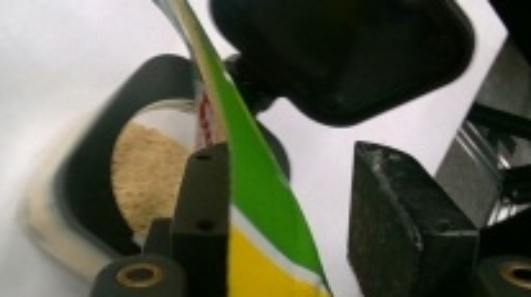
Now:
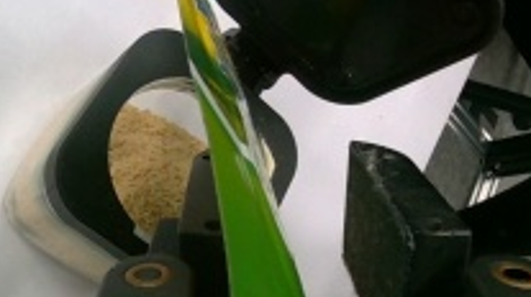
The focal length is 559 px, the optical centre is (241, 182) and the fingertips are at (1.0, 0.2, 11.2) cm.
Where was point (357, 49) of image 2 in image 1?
[347, 76]
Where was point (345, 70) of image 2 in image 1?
[336, 95]
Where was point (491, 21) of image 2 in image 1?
[463, 54]
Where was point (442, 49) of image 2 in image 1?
[422, 78]
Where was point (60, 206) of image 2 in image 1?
[68, 213]
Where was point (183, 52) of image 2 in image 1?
[188, 75]
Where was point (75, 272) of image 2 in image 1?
[82, 277]
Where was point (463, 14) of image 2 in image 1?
[439, 46]
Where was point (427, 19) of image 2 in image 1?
[406, 50]
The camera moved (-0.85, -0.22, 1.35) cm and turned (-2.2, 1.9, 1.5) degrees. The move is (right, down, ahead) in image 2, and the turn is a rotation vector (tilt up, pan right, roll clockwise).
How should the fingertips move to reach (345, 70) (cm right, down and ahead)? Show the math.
Match in image 1: (336, 95)
Lens distortion: small
Without the rotation = (336, 95) rotated by (2.2, -1.9, -1.5) degrees = (315, 71)
Disparity in x = 315 - 345 = -30 px
Pixels from centre = 315 - 241 = 74 px
Depth = (focal length · move right - pixels from centre · move ahead) / disparity = (559 · (-0.85) - 74 · 1.35) / (-30) = (-475.15 - 99.9) / (-30) = -575.05 / (-30) = 19.2 cm
Right of the camera = (x - centre x) · depth / focal length = (345 - 241) · 19.2 / 559 = 3.6 cm
Down from the camera = (y - centre y) · depth / focal length = (70 - 182) · 19.2 / 559 = -3.8 cm
Offset = (right, down, depth) - fingertips = (3.6, -3.8, 19.2) - (1.0, 0.2, 11.2) = (2.6, -4.0, 8.0) cm
Between the fingers? no
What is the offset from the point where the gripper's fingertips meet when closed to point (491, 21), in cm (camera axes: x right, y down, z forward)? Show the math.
Match in image 1: (463, 54)
Lens distortion: small
Without the rotation = (463, 54) rotated by (2.2, -1.9, -1.5) degrees = (440, 27)
Disparity in x = 440 - 491 = -51 px
Pixels from centre = 440 - 241 = 199 px
Depth = (focal length · move right - pixels from centre · move ahead) / disparity = (559 · (-0.85) - 199 · 1.35) / (-51) = (-475.15 - 268.65) / (-51) = -743.8 / (-51) = 14.6 cm
Right of the camera = (x - centre x) · depth / focal length = (491 - 241) · 14.6 / 559 = 6.5 cm
Down from the camera = (y - centre y) · depth / focal length = (21 - 182) · 14.6 / 559 = -4.2 cm
Offset = (right, down, depth) - fingertips = (6.5, -4.2, 14.6) - (1.0, 0.2, 11.2) = (5.5, -4.4, 3.4) cm
Between the fingers? no
